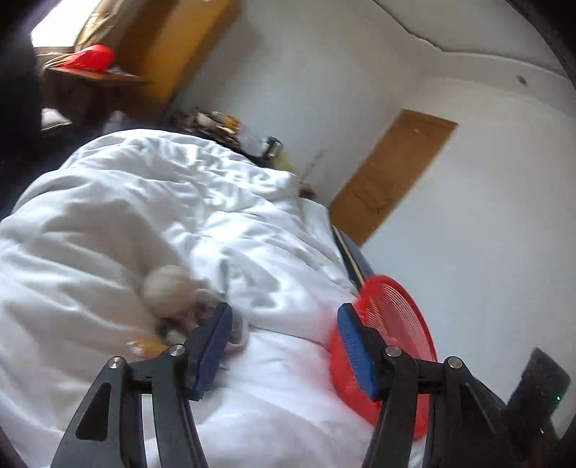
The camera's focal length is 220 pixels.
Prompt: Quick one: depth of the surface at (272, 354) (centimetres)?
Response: It's about 29.1 cm away.

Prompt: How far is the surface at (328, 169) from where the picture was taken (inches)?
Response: Roughly 107.1 in.

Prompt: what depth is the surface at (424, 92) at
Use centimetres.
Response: 204.3 cm, roughly.

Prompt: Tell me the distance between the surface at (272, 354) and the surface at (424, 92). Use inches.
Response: Best guess: 127.9 in.

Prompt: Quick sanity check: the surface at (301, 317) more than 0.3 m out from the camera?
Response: Yes.

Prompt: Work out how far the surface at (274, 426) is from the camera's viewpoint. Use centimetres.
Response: The surface at (274, 426) sits about 15.8 cm away.

